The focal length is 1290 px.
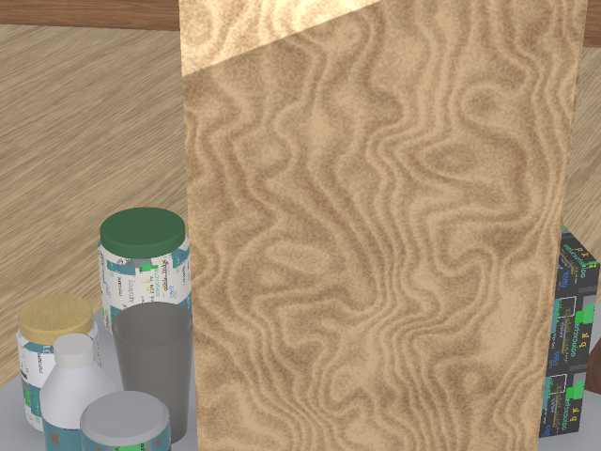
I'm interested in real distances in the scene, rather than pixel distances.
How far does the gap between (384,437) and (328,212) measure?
19.2 centimetres

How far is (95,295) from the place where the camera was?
105.01 inches

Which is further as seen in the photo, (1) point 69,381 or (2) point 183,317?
(2) point 183,317

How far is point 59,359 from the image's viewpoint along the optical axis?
38.92 inches

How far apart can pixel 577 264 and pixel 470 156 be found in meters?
0.257

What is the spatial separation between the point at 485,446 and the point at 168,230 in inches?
16.26

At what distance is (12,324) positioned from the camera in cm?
256.9

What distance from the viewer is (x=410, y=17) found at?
79.2 cm

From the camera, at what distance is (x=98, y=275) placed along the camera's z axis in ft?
8.982

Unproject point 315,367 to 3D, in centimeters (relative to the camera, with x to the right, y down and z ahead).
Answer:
(1.1, 10.0, 90.9)

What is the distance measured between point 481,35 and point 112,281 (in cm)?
54.6

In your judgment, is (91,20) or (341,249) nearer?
(341,249)

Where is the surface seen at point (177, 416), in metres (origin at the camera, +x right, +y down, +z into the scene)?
(-0.105, 0.164, 1.110)

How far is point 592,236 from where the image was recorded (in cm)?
289.8

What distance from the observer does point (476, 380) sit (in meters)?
0.925

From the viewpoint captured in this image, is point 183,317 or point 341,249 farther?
point 183,317

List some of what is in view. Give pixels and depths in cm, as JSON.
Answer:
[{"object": "jar", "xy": [143, 260], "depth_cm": 121.3}]

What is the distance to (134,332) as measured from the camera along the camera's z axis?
111.9 centimetres
